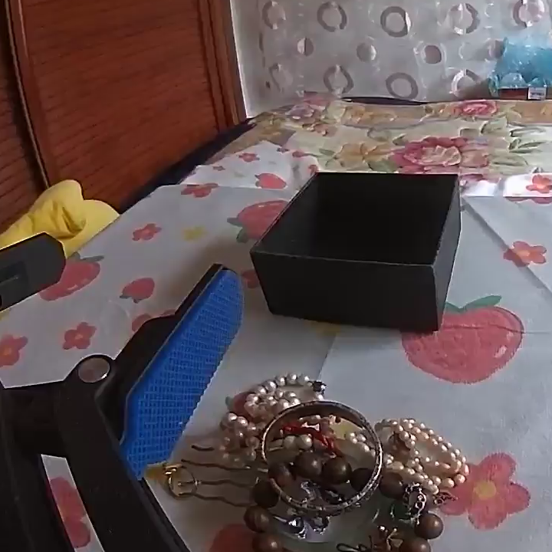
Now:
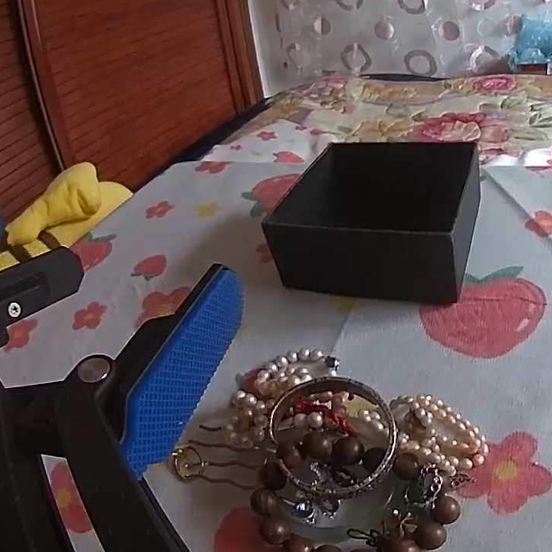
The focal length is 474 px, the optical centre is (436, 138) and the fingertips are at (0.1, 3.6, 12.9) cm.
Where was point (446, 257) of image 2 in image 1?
[428, 287]
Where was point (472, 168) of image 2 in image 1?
[453, 202]
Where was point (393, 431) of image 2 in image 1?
[379, 452]
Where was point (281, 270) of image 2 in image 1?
[268, 296]
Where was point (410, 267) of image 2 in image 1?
[392, 297]
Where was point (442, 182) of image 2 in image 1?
[424, 214]
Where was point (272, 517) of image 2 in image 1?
[265, 532]
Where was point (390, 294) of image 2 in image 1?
[373, 322]
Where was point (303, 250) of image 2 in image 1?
[288, 278]
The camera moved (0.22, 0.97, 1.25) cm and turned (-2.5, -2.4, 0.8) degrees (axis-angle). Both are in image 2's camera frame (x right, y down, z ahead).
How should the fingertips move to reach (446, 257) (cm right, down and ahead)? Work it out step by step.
Match in image 1: (428, 287)
Lens distortion: small
Corrected for the turn = (428, 287) rotated by (2.5, 2.4, -0.8) degrees = (450, 265)
Parallax in y = 265 − 257 = 8 px, too small to triangulate
Depth by eye ≈ 27.2 cm
Right of the camera ≈ 0.6 cm
Down from the camera ≈ 7.0 cm
From the fingertips = (right, down, depth) − fingertips = (0.6, 7.0, 27.2) − (0.1, 3.6, 12.9) = (0.5, 3.4, 14.3) cm
Between the fingers? no
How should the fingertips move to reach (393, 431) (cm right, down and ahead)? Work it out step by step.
Match in image 1: (379, 452)
Lens distortion: too large to triangulate
Depth by eye ≈ 18.5 cm
Right of the camera ≈ -2.0 cm
Down from the camera ≈ 13.3 cm
From the fingertips = (right, down, depth) − fingertips = (-2.0, 13.3, 18.5) − (0.1, 3.6, 12.9) = (-2.1, 9.7, 5.6) cm
Between the fingers? no
